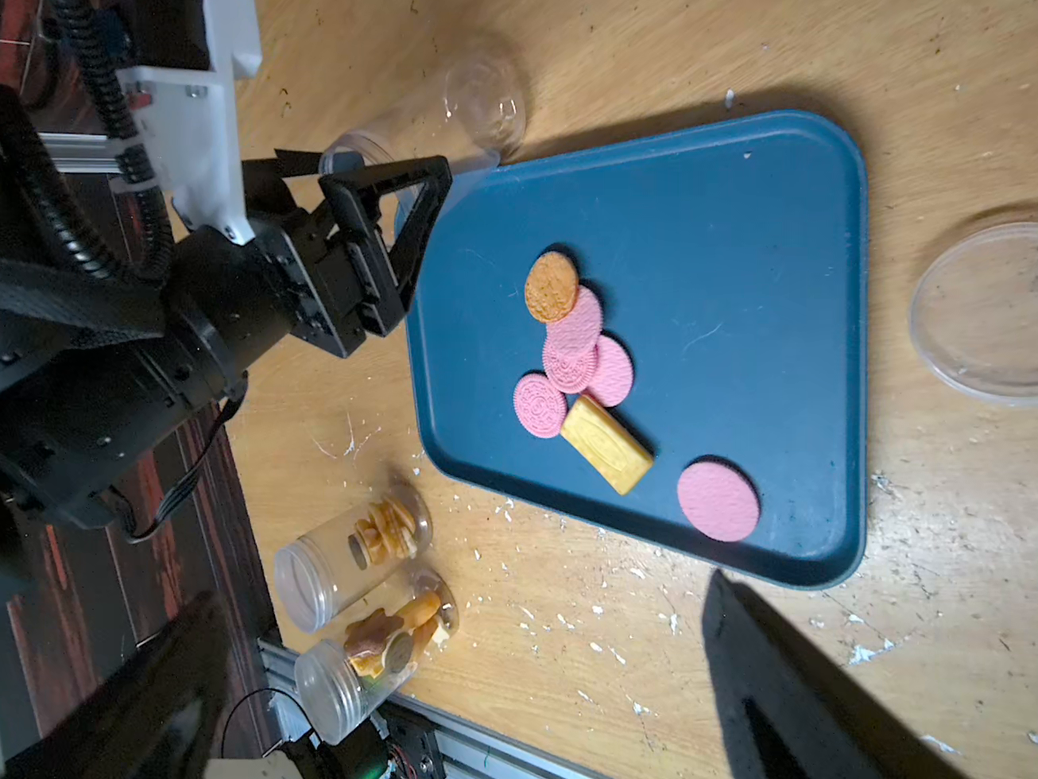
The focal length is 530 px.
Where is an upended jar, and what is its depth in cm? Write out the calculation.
Pixel: (348, 553)
Edges: (328, 520), (376, 585)
Size in the image = sqrt((376 - 328)**2 + (585 - 520)**2) = 81 px
Actual size ~ 6.4 cm
Distance from the camera = focal length * actual size / size in the image = 530 * 6.4 / 81 = 41.9 cm
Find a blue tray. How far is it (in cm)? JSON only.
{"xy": [714, 232], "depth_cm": 27.5}
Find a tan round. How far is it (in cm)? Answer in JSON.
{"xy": [555, 275], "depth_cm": 33.5}
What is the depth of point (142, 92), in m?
0.172
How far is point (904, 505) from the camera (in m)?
0.242
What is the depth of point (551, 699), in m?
0.415
